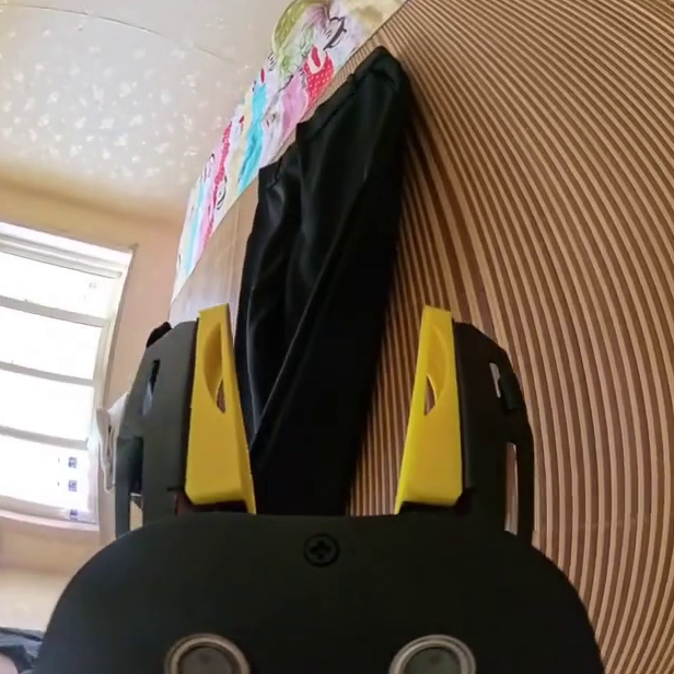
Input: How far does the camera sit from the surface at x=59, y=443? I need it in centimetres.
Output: Around 125.9 centimetres.
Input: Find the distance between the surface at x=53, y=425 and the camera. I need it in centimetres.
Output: It's roughly 126.4 centimetres from the lens.
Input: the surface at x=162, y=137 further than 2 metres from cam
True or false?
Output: false
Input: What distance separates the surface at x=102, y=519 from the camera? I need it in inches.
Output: Approximately 49.5 inches.
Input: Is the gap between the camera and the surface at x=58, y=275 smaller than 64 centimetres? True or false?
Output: false
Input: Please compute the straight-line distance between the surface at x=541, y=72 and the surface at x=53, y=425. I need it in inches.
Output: Approximately 86.5 inches.
